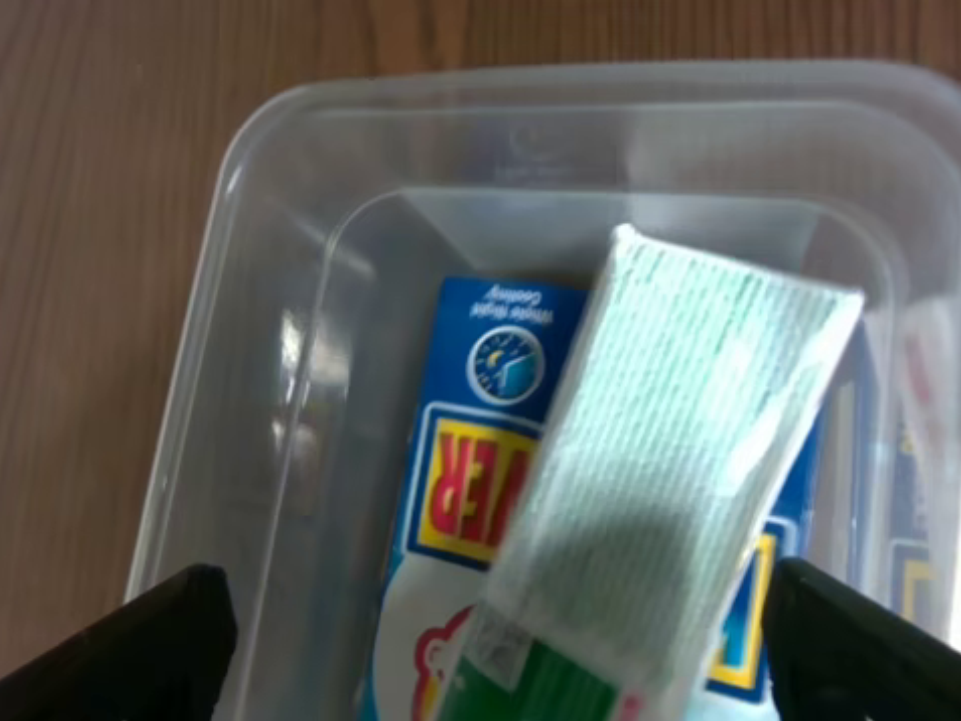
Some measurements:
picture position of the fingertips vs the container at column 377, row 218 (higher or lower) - Lower
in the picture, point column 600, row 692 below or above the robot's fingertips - Below
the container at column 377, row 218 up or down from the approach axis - Up
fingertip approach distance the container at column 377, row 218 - 9.6 cm
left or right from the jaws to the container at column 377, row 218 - Left
